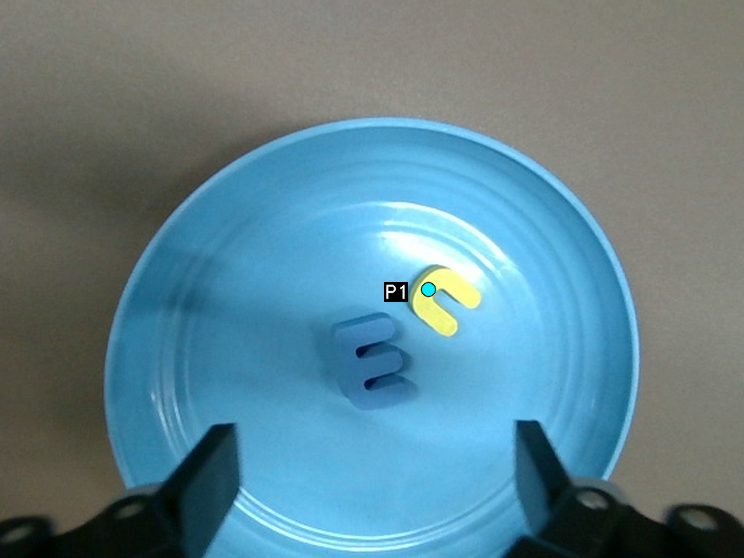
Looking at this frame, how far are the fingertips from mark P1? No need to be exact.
2 inches
